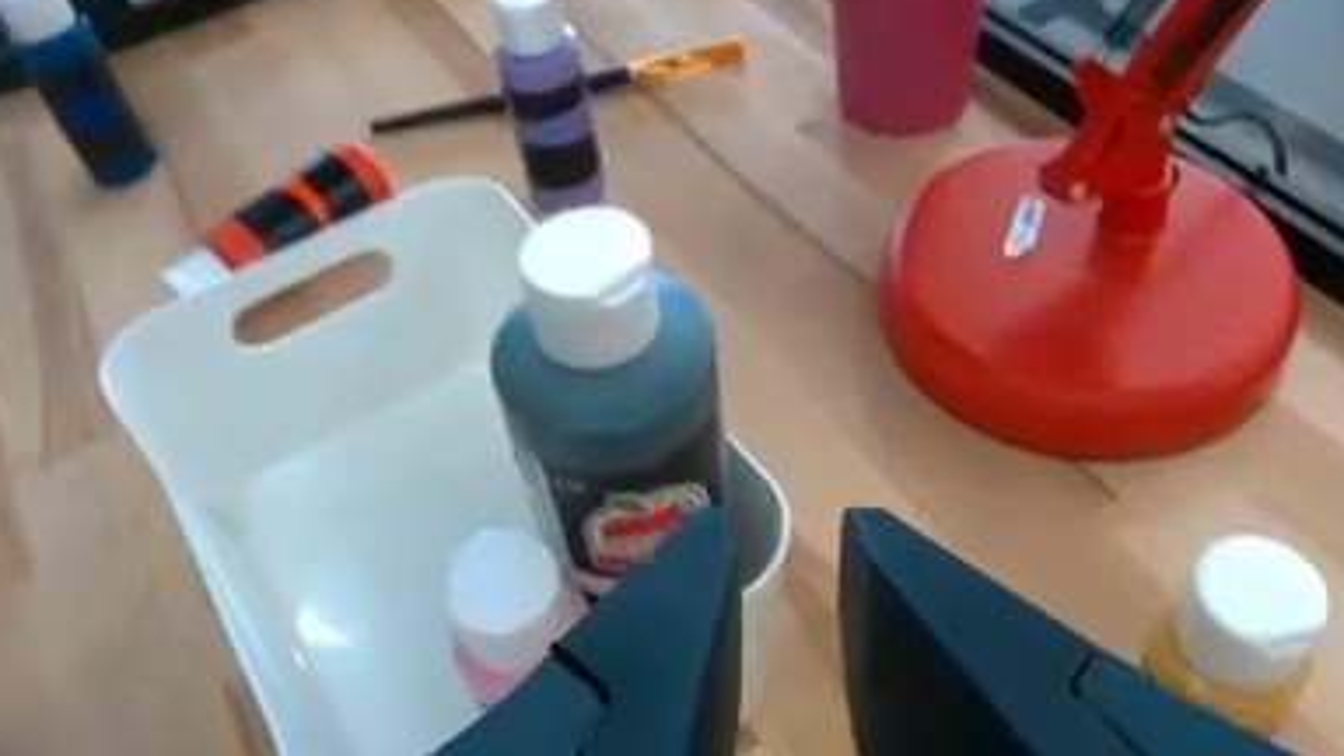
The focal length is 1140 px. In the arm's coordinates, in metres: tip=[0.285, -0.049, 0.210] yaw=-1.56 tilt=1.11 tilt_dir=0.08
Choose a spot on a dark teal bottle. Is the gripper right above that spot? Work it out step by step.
Dark teal bottle: pixel (607, 418)
Spot straight below the gripper: below the image
Error right in the image: about -0.043 m
Error up in the image: about 0.091 m
Image right, in the arm's axes = (cos(yaw), sin(yaw)) = (cos(-1.56), sin(-1.56)) = (0.011, -1.000)
Image up, in the arm's axes = (-sin(yaw), cos(yaw)) = (1.000, 0.011)
Move = error right * image right + error up * image up = -0.043 * (0.011, -1.000) + 0.091 * (1.000, 0.011) = (0.091, 0.044) m
Target = tip + move = (0.285, -0.049) + (0.091, 0.044) = (0.376, -0.005) m
Length of the move = sqrt(0.091^2 + 0.044^2) = 0.101 m
Lined up (within 0.02 m)? 0.101 >= 0.02, so no
